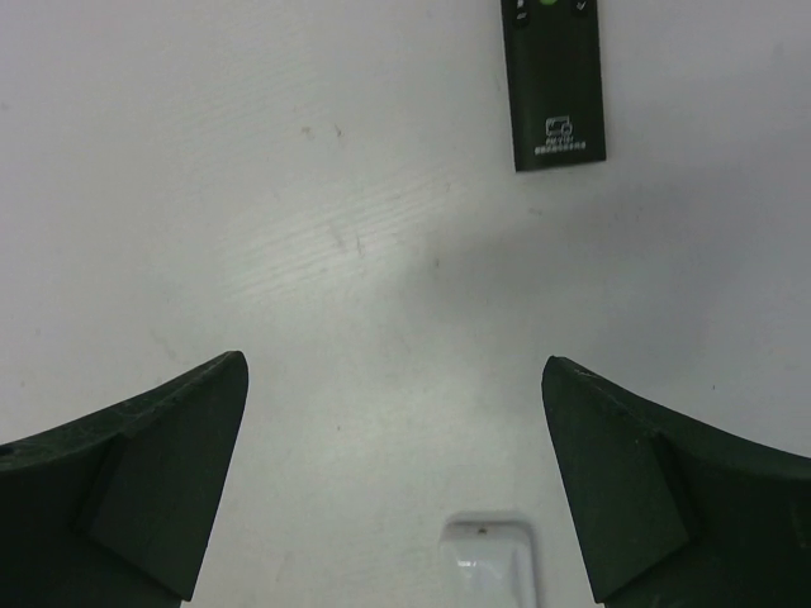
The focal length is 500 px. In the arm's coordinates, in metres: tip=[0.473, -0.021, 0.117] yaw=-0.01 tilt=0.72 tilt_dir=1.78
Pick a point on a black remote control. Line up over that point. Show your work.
Black remote control: pixel (550, 34)
Going straight down, the gripper lands at: (436, 303)
Gap right in the picture ≈ 0.048 m
Gap up in the picture ≈ 0.121 m
Picture right, in the arm's axes = (cos(yaw), sin(yaw)) = (cos(-0.01), sin(-0.01)) = (1.000, -0.010)
Picture up, in the arm's axes = (-sin(yaw), cos(yaw)) = (0.010, 1.000)
Move = gap right × picture right + gap up × picture up = 0.048 × (1.000, -0.010) + 0.121 × (0.010, 1.000) = (0.049, 0.121) m
Goal = tip + move = (0.473, -0.021) + (0.049, 0.121) = (0.522, 0.100) m
Distance to move = √(0.049² + 0.121²) = 0.131 m
Lined up already (within 0.02 m)? 0.131 ≥ 0.02, so no
